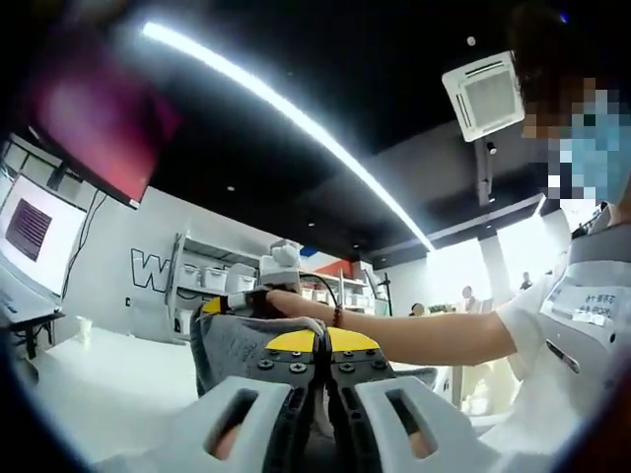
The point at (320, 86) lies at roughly 169.3 centimetres from the camera.
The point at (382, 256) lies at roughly 553.9 centimetres from the camera.
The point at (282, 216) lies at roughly 356.4 centimetres from the camera.
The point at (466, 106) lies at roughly 124.9 centimetres from the camera.
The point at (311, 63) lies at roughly 145.7 centimetres from the camera.
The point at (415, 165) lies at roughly 269.5 centimetres from the camera.
